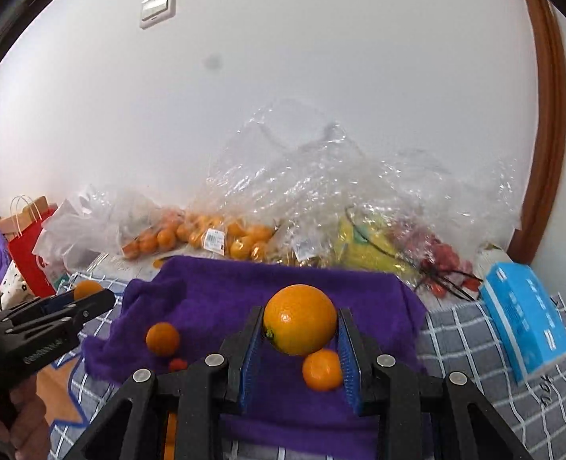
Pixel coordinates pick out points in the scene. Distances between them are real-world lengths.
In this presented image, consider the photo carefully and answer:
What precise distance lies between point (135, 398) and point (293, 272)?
0.272m

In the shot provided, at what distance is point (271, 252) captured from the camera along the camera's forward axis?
1.202 feet

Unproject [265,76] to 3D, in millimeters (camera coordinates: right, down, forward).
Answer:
(-33, -262, 357)

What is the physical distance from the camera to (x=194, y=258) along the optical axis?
34.9cm

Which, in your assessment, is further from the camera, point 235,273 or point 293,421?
point 235,273

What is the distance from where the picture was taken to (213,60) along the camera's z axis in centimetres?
35.2

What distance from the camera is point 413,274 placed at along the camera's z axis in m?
0.305

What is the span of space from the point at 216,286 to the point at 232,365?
275mm

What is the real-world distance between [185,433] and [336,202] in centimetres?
34.5

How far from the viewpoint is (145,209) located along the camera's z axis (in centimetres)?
38.5

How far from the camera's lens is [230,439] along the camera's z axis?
0.157 m

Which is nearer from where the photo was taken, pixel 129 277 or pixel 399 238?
pixel 399 238

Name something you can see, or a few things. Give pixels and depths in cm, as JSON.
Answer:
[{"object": "cloth", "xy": [203, 312], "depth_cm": 29.7}]

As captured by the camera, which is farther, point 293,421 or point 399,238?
point 399,238

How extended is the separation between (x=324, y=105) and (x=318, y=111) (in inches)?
0.55

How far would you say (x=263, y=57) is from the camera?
0.340 metres

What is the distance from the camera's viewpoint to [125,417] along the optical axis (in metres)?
0.045

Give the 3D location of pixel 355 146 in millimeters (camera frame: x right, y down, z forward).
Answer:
(119, -142, 383)
